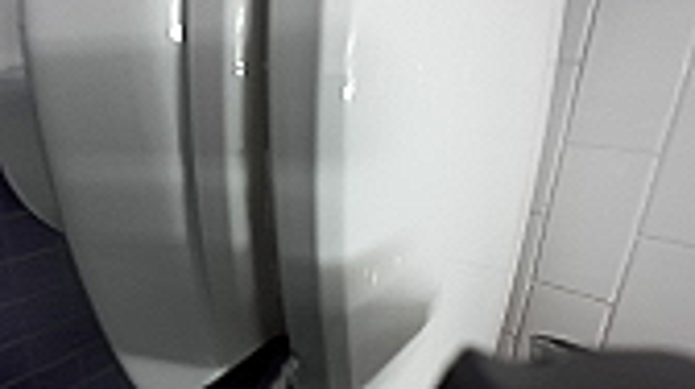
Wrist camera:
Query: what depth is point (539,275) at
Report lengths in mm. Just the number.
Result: 421
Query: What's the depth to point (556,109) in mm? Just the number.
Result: 383
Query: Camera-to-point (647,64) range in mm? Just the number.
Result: 337
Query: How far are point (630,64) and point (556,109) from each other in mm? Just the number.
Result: 70
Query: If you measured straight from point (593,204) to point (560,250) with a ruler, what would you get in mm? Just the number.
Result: 59
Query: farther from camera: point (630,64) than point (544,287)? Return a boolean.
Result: false
